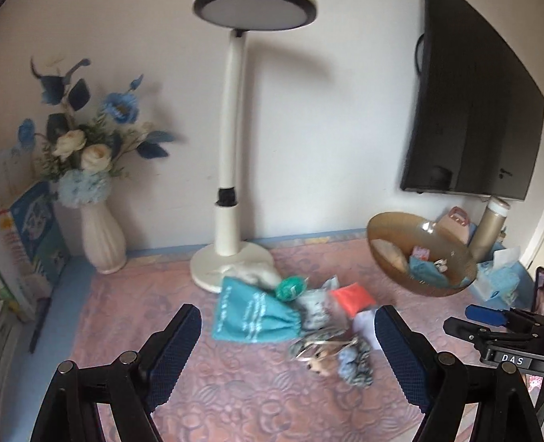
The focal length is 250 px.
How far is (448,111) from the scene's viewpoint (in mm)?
397

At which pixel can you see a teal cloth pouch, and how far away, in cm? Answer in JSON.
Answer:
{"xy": [254, 315], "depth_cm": 30.7}

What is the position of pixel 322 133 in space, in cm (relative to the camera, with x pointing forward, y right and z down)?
(47.9, 10.1, -18.2)

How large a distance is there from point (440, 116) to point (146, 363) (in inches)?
23.15

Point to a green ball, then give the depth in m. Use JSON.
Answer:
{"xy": [290, 288], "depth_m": 0.304}

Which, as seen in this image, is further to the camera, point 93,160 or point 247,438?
point 93,160

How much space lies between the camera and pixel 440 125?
0.411 meters

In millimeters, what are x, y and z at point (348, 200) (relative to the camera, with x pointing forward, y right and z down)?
(579, 185, -51)

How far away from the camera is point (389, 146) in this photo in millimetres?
530

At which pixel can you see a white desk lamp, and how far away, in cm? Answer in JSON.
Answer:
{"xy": [230, 165], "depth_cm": 41.0}

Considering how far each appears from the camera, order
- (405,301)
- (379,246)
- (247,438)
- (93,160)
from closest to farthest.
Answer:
(247,438) < (93,160) < (405,301) < (379,246)

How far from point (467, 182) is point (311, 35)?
0.546 metres

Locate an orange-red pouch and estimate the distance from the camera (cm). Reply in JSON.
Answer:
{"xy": [352, 298], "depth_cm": 31.7}

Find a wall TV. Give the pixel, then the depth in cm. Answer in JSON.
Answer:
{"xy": [472, 105], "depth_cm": 39.7}

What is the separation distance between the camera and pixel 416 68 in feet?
1.425

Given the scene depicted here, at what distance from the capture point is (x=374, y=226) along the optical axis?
0.504 metres

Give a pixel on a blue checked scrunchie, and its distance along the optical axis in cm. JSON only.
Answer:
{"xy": [354, 367], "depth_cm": 24.7}

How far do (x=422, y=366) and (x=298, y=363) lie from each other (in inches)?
10.67

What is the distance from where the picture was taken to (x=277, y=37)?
362 millimetres

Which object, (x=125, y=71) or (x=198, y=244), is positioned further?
(x=198, y=244)

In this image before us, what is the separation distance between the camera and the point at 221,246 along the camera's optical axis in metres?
0.460

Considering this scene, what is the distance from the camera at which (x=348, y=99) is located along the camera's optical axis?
0.452m

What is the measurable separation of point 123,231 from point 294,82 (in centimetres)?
46.0
